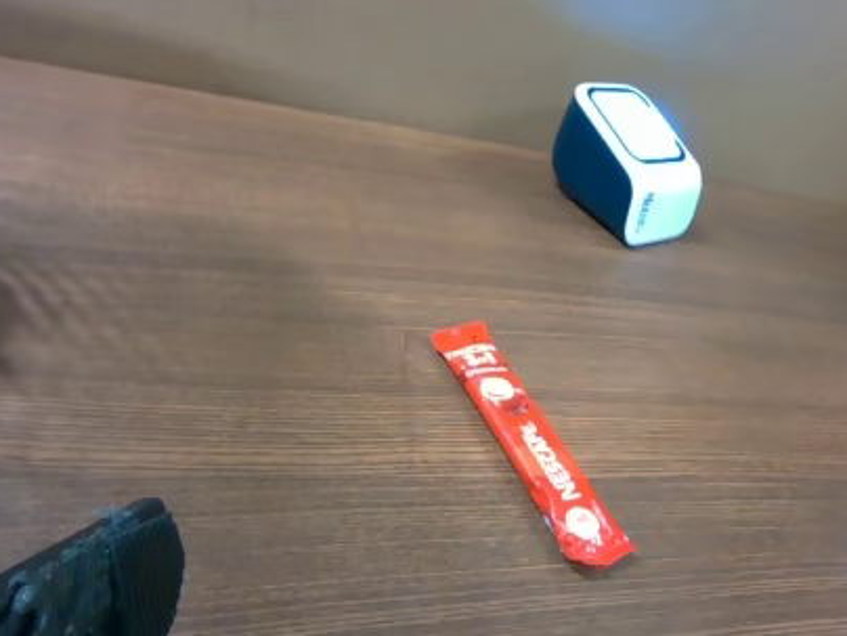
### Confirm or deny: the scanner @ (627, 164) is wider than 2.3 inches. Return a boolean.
True

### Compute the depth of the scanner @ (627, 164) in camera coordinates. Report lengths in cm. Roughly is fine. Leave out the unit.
52

